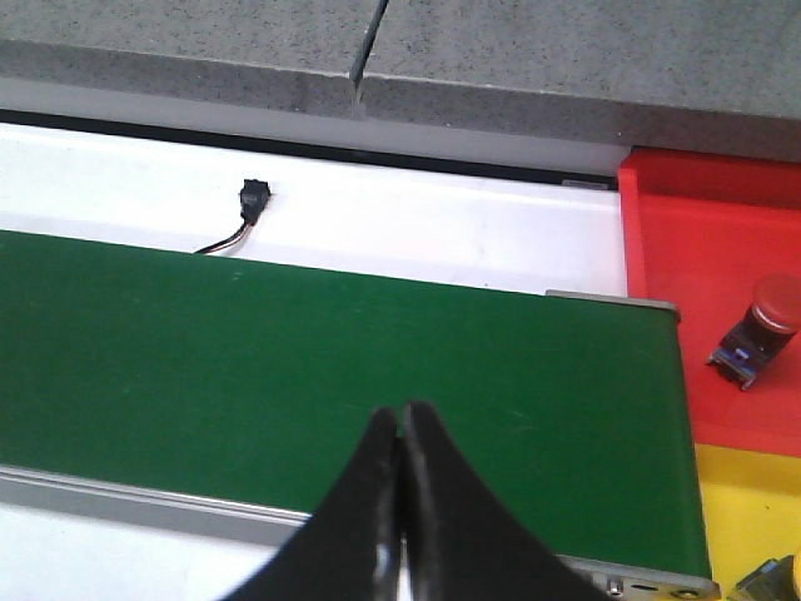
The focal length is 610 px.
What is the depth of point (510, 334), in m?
0.356
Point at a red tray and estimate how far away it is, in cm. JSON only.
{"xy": [710, 222], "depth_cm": 50.0}
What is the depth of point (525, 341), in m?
0.353
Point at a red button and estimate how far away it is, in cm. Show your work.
Location: (777, 293)
Endpoints: (777, 273), (777, 331)
Span in the image = 331 - 273 = 58 px
Actual span ≈ 3.5 cm
Distance = focal length × actual span / span in the image = 610 × 3.5 / 58 = 36.8 cm
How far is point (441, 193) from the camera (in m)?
0.522
